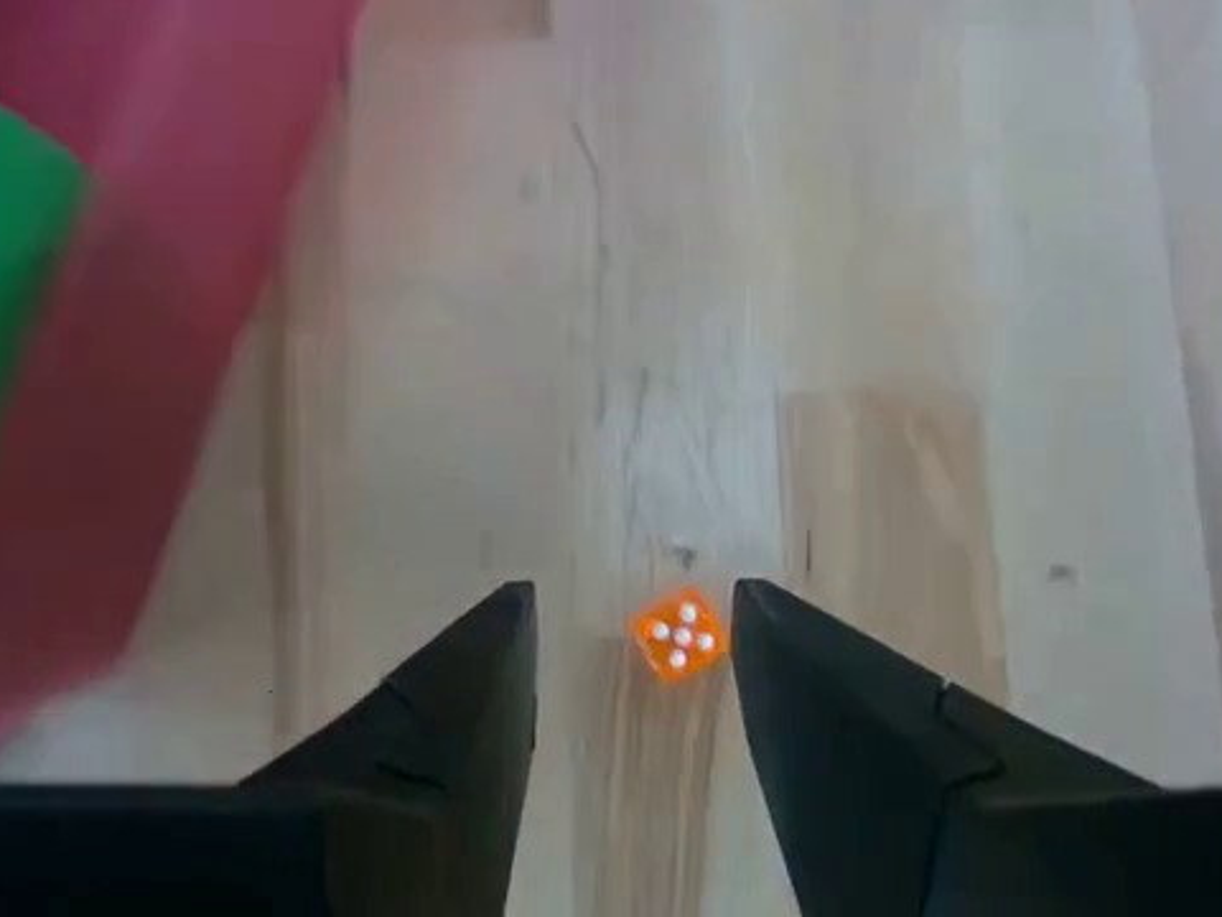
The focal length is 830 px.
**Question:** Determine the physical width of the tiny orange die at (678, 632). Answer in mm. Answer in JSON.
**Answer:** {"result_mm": 16}

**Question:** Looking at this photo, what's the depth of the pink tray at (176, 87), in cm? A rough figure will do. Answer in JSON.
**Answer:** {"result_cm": 17}

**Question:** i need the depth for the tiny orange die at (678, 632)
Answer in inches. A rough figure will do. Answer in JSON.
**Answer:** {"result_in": 6}

